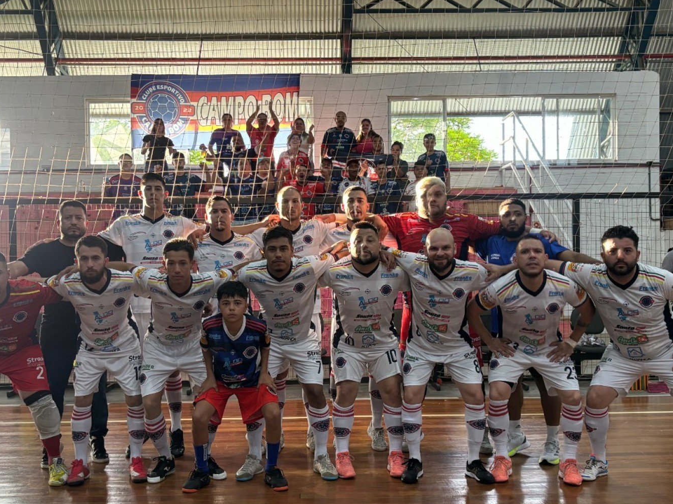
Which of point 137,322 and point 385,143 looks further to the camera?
point 385,143

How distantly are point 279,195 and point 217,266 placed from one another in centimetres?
84

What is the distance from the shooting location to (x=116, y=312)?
5122 mm

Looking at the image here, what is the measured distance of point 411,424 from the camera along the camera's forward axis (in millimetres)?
4986

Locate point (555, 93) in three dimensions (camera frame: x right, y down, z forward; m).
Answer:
(5.15, -3.73, 16.10)

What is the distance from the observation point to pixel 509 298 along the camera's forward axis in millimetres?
5020

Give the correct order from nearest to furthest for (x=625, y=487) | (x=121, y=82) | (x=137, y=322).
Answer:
(x=625, y=487), (x=137, y=322), (x=121, y=82)

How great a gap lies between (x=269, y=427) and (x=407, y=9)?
13.2 metres

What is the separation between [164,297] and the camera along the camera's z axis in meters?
5.09

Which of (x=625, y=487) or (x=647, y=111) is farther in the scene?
(x=647, y=111)

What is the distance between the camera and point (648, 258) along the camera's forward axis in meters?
12.6

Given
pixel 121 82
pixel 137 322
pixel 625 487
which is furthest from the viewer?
pixel 121 82

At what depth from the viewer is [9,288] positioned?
5009mm

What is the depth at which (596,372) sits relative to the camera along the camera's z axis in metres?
5.06

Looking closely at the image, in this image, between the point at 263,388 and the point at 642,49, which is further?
the point at 642,49

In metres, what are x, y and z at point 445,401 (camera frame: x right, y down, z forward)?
(1.29, 1.77, 7.97)

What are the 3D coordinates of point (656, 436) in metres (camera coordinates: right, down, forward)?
(2.95, 1.71, 6.26)

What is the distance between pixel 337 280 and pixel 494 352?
1335 millimetres

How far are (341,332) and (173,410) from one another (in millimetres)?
1588

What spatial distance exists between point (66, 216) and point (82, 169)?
34.2ft

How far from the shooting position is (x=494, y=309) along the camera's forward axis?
575cm

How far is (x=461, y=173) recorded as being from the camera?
50.4 feet

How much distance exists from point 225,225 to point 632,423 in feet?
14.7
